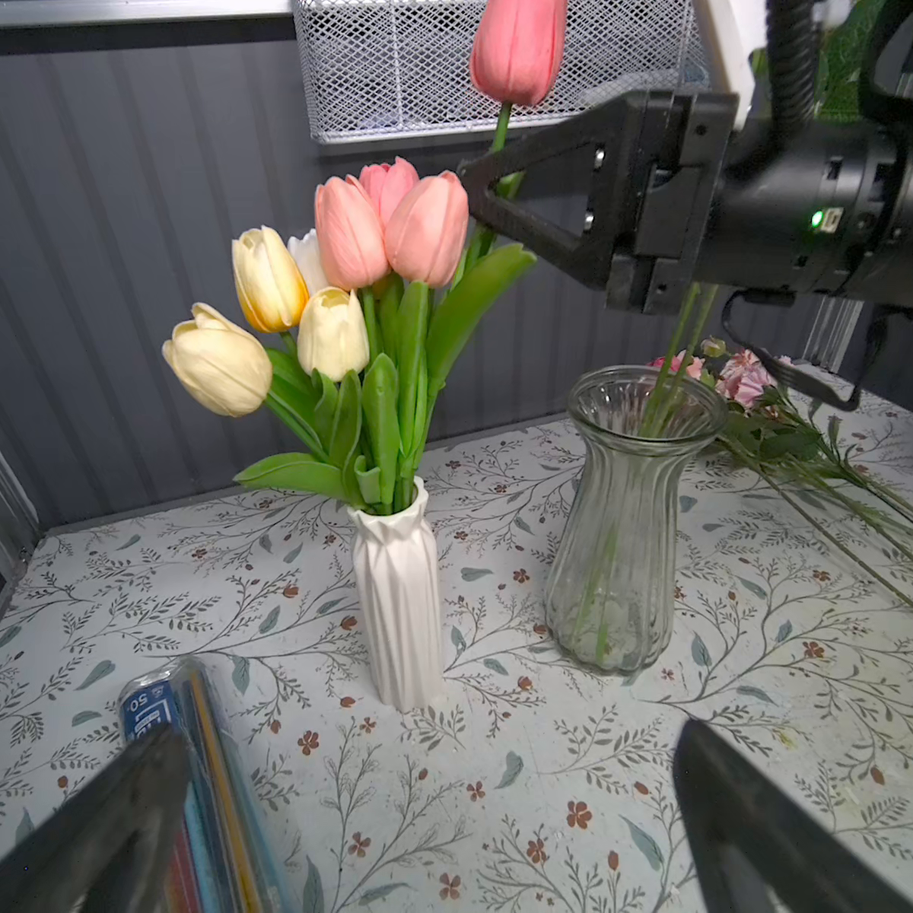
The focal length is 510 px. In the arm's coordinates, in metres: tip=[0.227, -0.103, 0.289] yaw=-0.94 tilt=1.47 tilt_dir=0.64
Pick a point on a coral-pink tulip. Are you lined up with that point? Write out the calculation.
Coral-pink tulip: at (517, 49)
Going straight down, the gripper lands: below the image
Offset right in the image ~ 0.043 m
Offset up in the image ~ 0.190 m
Image right, in the arm's axes = (cos(yaw), sin(yaw)) = (cos(-0.94), sin(-0.94)) = (0.590, -0.808)
Image up, in the arm's axes = (-sin(yaw), cos(yaw)) = (0.808, 0.590)
Move = offset right * image right + offset up * image up = 0.043 * (0.590, -0.808) + 0.190 * (0.808, 0.590) = (0.179, 0.077) m
New position = tip + move = (0.227, -0.103) + (0.179, 0.077) = (0.406, -0.026) m
Length of the move = sqrt(0.179**2 + 0.077**2) = 0.195 m
Lined up (within 0.02 m)? 0.195 >= 0.02, so no
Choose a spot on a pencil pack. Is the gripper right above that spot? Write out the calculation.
Pencil pack: at (186, 710)
Going straight down, the gripper lands: below the image
Offset right in the image ~ -0.181 m
Offset up in the image ~ 0.152 m
Image right, in the arm's axes = (cos(yaw), sin(yaw)) = (cos(-0.94), sin(-0.94)) = (0.590, -0.808)
Image up, in the arm's axes = (-sin(yaw), cos(yaw)) = (0.808, 0.590)
Move = offset right * image right + offset up * image up = -0.181 * (0.590, -0.808) + 0.152 * (0.808, 0.590) = (0.016, 0.236) m
New position = tip + move = (0.227, -0.103) + (0.016, 0.236) = (0.243, 0.133) m
Length of the move = sqrt(0.016**2 + 0.236**2) = 0.237 m
Lined up (within 0.02 m)? 0.237 >= 0.02, so no
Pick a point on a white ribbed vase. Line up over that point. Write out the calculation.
White ribbed vase: at (399, 599)
Going straight down, the gripper lands: below the image
Offset right in the image ~ -0.030 m
Offset up in the image ~ 0.178 m
Image right, in the arm's axes = (cos(yaw), sin(yaw)) = (cos(-0.94), sin(-0.94)) = (0.590, -0.808)
Image up, in the arm's axes = (-sin(yaw), cos(yaw)) = (0.808, 0.590)
Move = offset right * image right + offset up * image up = -0.030 * (0.590, -0.808) + 0.178 * (0.808, 0.590) = (0.126, 0.129) m
New position = tip + move = (0.227, -0.103) + (0.126, 0.129) = (0.353, 0.026) m
Length of the move = sqrt(0.126**2 + 0.129**2) = 0.180 m
Lined up already (within 0.02 m)? 0.180 >= 0.02, so no
